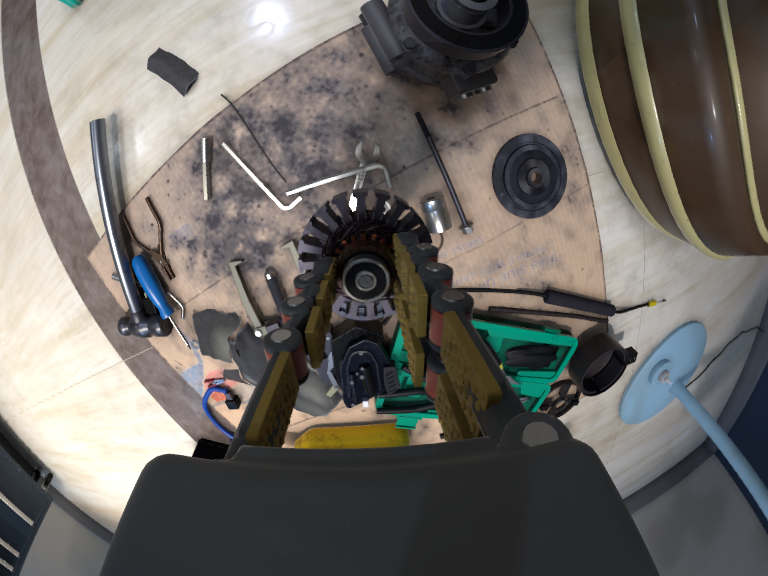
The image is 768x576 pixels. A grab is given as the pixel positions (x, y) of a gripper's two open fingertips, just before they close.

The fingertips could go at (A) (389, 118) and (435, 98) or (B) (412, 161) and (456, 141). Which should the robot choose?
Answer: B

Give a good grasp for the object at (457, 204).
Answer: [[435, 187], [458, 176]]

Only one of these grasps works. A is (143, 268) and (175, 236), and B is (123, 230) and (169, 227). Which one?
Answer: B

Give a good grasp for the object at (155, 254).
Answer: [[130, 243], [168, 214]]

